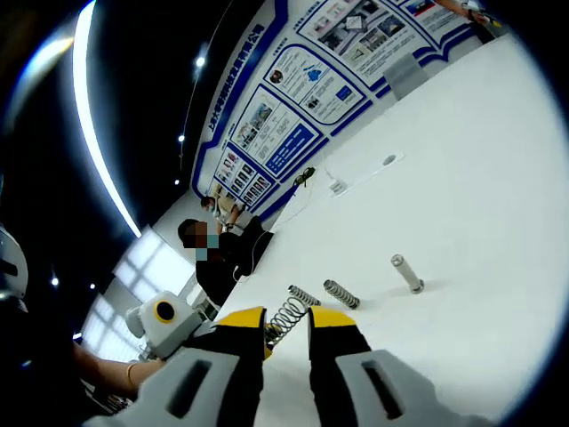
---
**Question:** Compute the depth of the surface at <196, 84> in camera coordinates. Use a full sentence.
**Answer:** Relative to the camera, the surface at <196, 84> sits at a depth of 6.9 feet.

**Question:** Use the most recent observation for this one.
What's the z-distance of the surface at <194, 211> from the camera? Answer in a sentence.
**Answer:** The distance between the camera and the surface at <194, 211> comes out to 15.1 feet.

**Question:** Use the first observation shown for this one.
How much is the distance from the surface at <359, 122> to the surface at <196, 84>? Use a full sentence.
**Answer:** Taking depth into account, the surface at <359, 122> and the surface at <196, 84> are 8.2 feet apart.

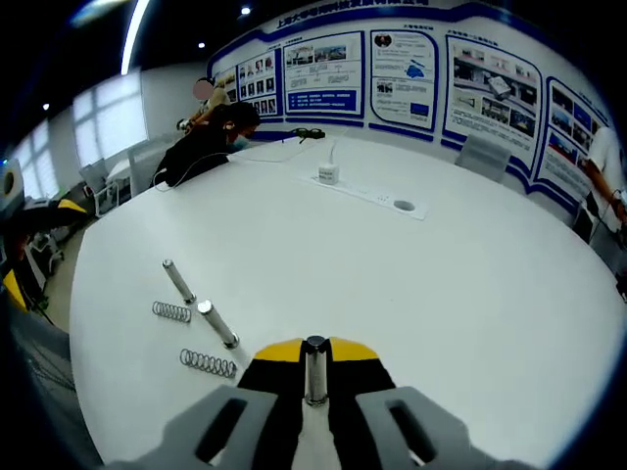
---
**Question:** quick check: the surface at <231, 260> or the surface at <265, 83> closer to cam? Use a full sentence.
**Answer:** Comparing the surface at <231, 260> and the surface at <265, 83>, the smaller distance from the camera belongs to the surface at <231, 260>.

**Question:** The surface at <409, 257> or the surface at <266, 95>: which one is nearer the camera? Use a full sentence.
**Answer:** Weighing the surface at <409, 257> against the surface at <266, 95> for camera distance, the nearer is the surface at <409, 257>.

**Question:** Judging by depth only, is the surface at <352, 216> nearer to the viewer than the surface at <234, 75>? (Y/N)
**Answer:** Y

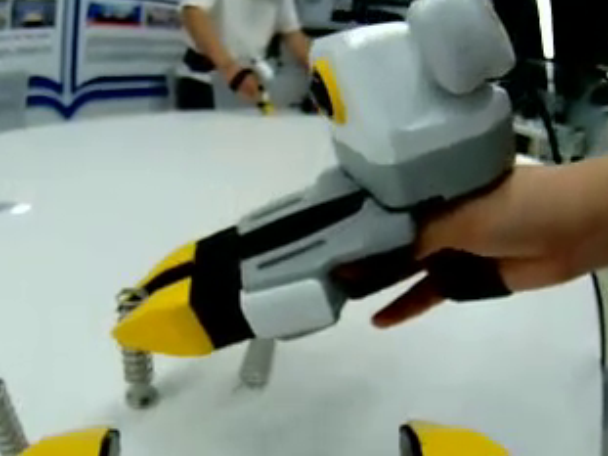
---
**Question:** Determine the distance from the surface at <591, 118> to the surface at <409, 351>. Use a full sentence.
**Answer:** A straight line from the surface at <591, 118> to the surface at <409, 351> would be 18.1 feet long.

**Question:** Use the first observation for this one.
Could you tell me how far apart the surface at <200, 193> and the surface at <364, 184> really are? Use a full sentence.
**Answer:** The segment joining the surface at <200, 193> and the surface at <364, 184> has a length of 16.0 feet.

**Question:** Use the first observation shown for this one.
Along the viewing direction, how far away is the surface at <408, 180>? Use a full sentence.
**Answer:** The estimated depth of the surface at <408, 180> from the camera is 0.9 feet.

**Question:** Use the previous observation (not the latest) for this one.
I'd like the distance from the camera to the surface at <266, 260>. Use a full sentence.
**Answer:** From where the picture was taken, the surface at <266, 260> is about 0.8 feet away.

